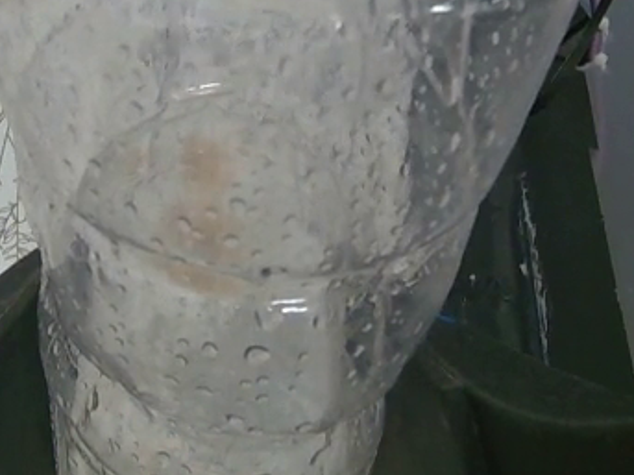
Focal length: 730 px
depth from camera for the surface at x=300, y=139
61 millimetres
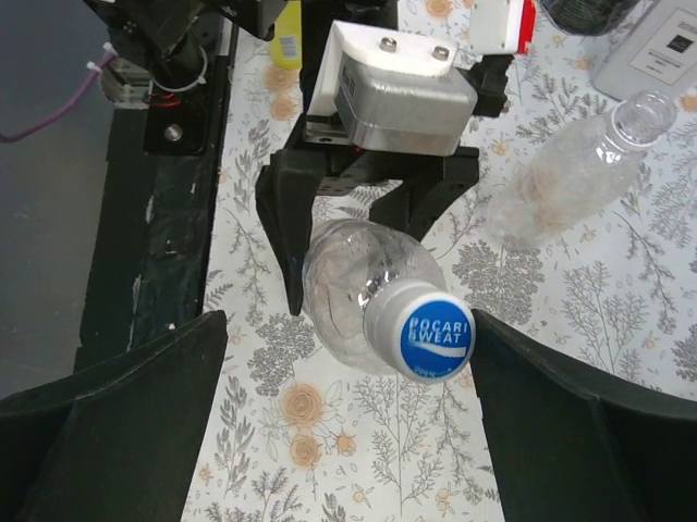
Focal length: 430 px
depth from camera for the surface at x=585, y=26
463 millimetres
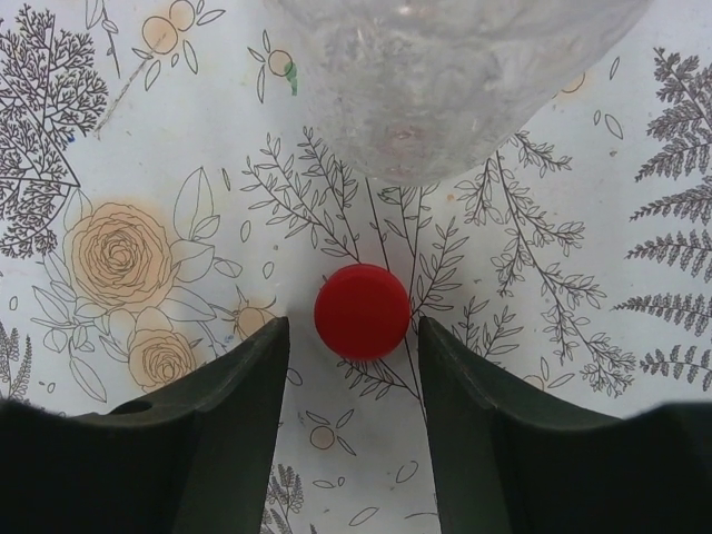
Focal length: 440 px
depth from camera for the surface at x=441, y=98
143 millimetres
